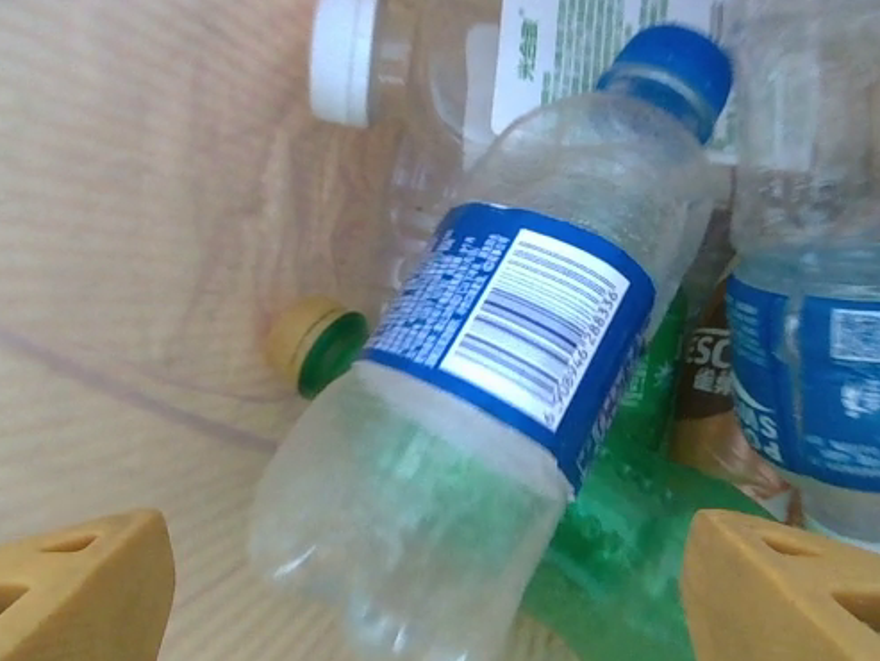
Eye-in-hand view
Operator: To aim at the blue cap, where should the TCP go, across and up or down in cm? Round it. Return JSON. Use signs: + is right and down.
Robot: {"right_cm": 6, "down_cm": -5}
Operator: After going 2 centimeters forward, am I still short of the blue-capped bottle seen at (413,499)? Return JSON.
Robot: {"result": true}
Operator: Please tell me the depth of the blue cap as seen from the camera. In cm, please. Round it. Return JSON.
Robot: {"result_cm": 17}
